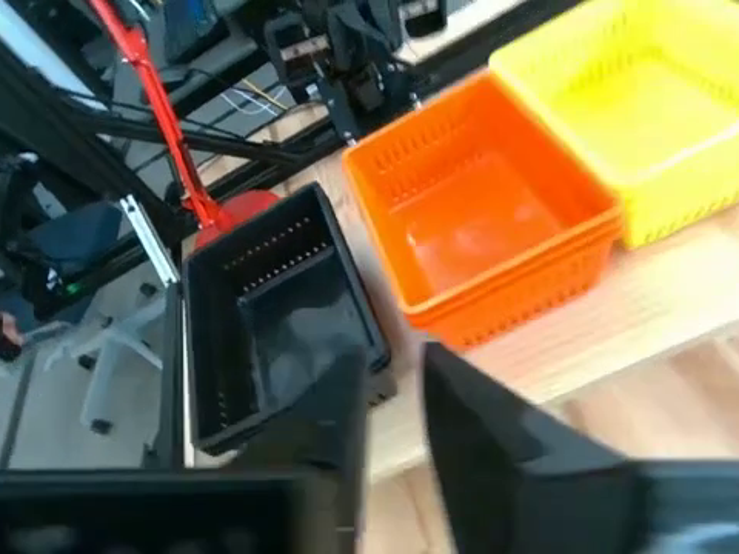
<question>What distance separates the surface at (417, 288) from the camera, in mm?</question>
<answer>295</answer>
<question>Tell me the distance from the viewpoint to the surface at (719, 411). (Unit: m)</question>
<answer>0.361</answer>
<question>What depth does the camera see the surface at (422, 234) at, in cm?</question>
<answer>35.3</answer>
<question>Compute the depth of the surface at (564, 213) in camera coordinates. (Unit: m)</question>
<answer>0.304</answer>
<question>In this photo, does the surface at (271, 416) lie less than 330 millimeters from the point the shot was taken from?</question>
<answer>Yes</answer>
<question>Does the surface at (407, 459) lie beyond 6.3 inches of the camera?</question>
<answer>Yes</answer>
